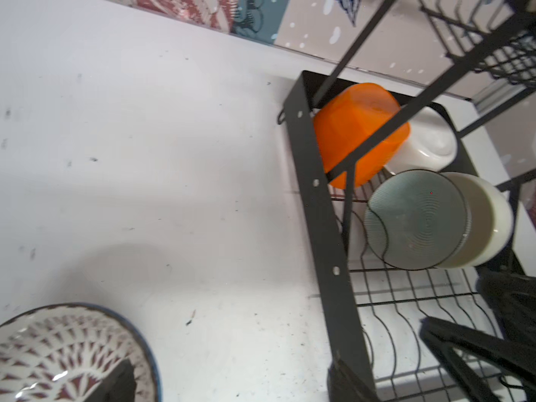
Query: How far sideways, vertically and forward or back is the top bowl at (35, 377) from the tool tip?
Result: Left by 0.129 m; down by 0.076 m; forward by 0.051 m.
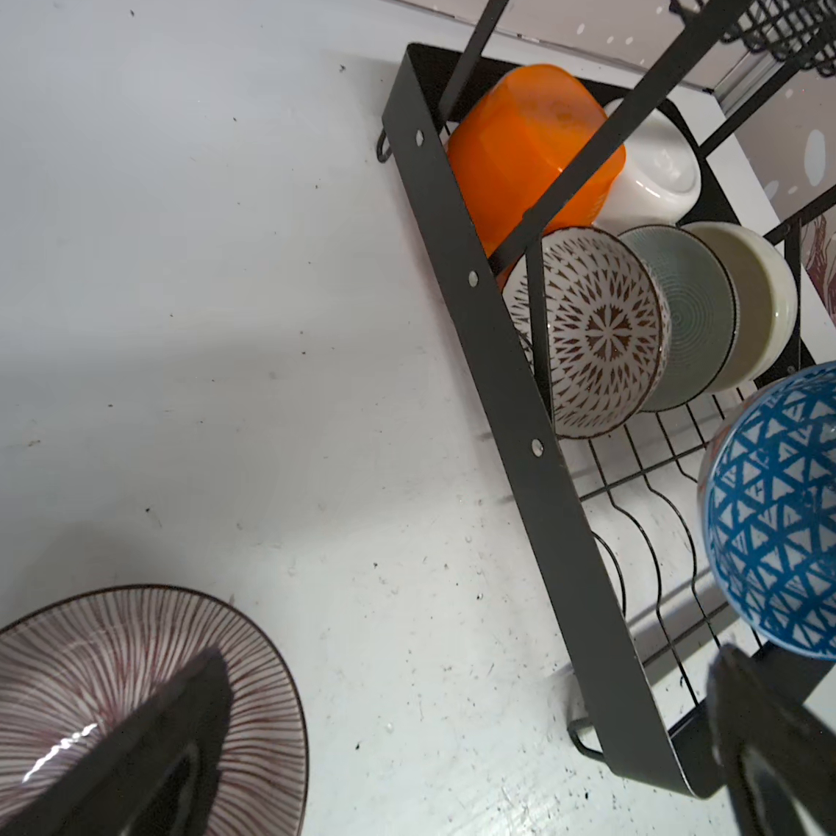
Query: How far sideways, vertically and forward or back is the lined bowl at (68, 717) from the tool tip?
Result: Left by 0.148 m; down by 0.101 m; forward by 0.055 m.
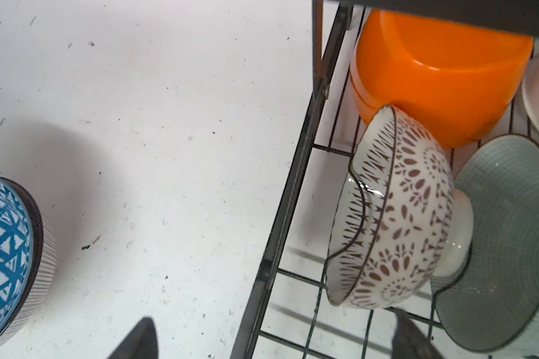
Query: How far sideways, vertically and forward or back is the orange bowl at (437, 80) from the tool tip?
Result: Right by 0.099 m; up by 0.015 m; forward by 0.142 m.
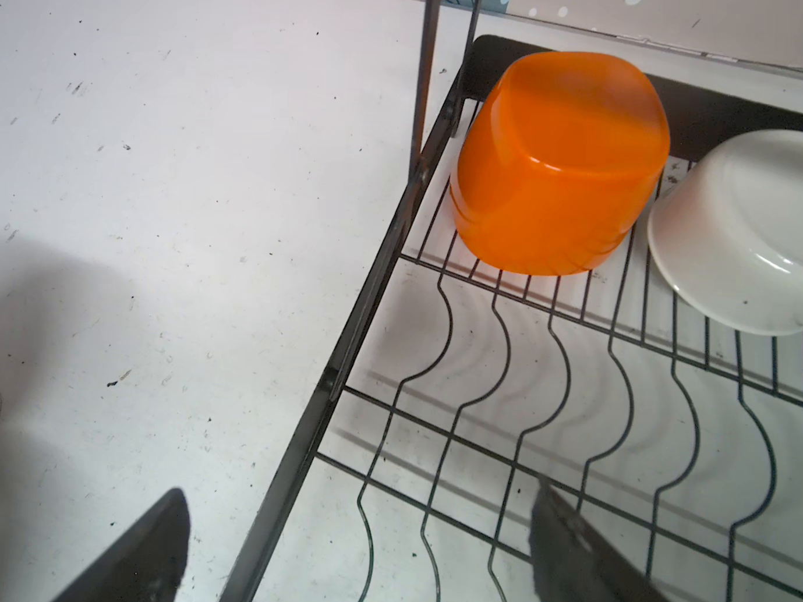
Query: How far sideways, vertically and forward or back is the orange bowl at (559, 163) from the tool tip?
Result: Right by 0.100 m; up by 0.050 m; forward by 0.136 m.
